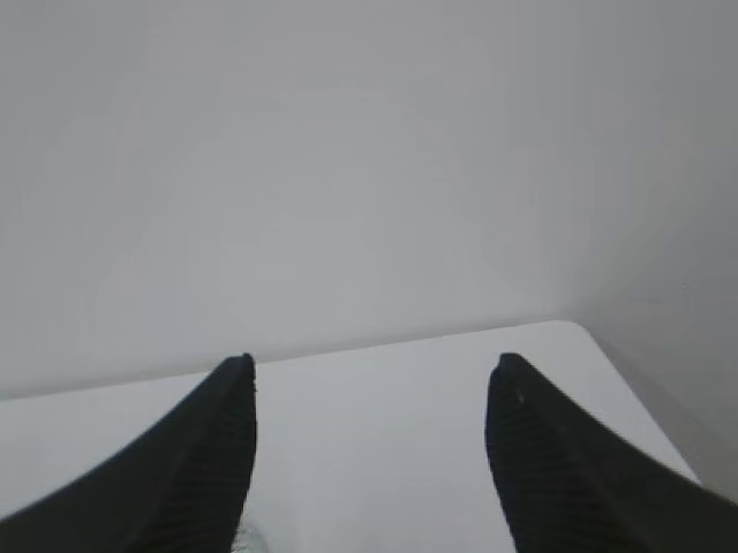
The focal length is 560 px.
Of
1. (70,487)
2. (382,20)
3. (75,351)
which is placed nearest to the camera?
(70,487)

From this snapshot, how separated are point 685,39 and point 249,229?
0.457 m

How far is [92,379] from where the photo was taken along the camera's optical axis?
653mm

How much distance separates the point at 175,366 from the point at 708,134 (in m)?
0.633

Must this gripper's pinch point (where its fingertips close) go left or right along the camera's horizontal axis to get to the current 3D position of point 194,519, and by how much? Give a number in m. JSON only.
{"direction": "left", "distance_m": 0.025}

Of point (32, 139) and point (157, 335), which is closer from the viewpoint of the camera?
point (32, 139)

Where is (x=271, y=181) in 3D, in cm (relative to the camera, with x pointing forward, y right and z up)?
(56.1, -9.9, 7.4)

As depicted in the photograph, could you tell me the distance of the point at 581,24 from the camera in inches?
20.52

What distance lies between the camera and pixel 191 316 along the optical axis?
628mm

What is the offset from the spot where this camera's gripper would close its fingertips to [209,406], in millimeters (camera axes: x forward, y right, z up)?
(-27, -26, 1)

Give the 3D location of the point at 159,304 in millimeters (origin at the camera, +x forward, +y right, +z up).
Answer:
(615, -230, -53)

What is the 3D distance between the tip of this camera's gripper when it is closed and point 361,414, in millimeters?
480

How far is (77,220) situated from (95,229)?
0.057 feet

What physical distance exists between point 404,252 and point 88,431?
1.263 ft

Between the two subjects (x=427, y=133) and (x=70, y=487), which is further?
(x=427, y=133)

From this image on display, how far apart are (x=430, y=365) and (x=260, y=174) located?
11.09 inches

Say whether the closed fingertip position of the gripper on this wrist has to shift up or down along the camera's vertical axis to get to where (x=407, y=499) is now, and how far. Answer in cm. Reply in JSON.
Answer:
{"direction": "down", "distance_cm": 18.2}

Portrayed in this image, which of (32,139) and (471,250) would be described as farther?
(471,250)

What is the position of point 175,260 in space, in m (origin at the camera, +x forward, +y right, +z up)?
(0.591, -0.204, -0.006)

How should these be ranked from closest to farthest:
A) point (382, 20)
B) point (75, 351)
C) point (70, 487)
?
point (70, 487) < point (382, 20) < point (75, 351)

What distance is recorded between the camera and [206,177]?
550mm

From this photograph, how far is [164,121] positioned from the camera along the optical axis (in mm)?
519

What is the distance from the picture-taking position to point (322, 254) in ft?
2.002

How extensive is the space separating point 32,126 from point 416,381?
0.444m

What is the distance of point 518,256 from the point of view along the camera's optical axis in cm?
64.3

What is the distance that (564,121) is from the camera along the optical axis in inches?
22.30

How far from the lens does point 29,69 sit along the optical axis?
18.95 inches
